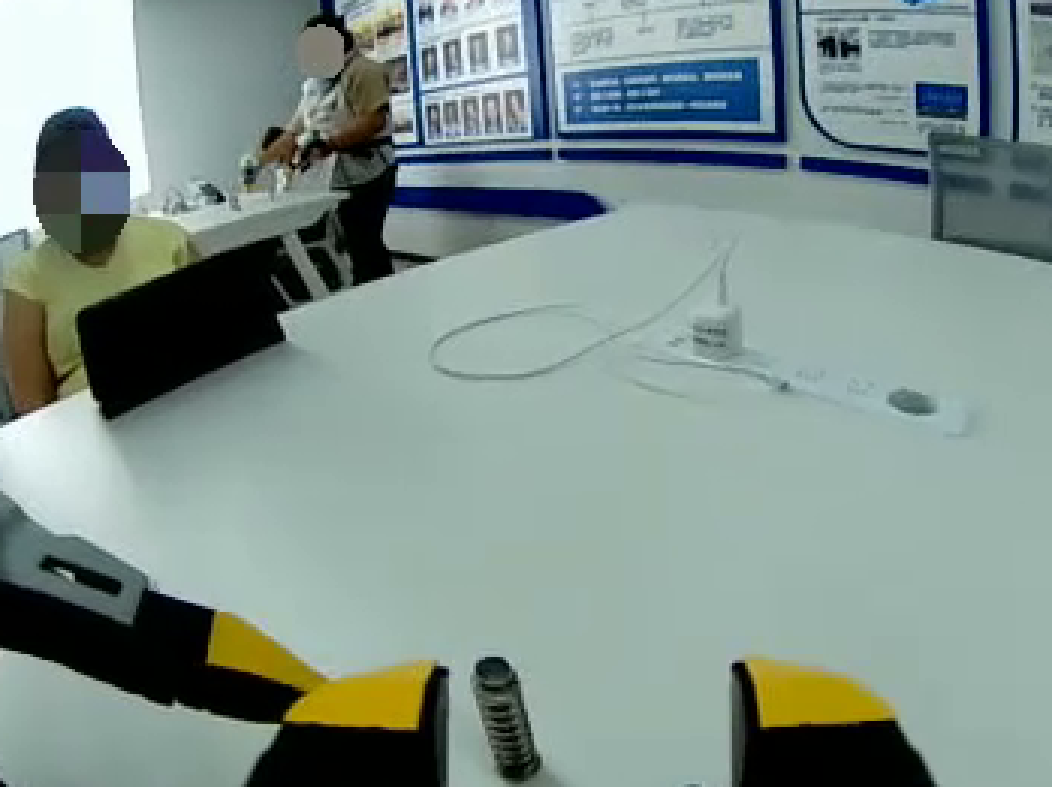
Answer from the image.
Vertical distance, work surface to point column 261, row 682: 8.2 cm
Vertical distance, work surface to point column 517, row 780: 0.0 cm
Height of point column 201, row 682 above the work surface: 8.4 cm
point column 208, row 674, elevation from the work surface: 8.7 cm
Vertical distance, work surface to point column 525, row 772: 0.0 cm
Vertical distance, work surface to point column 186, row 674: 8.7 cm
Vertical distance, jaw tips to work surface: 10.2 cm
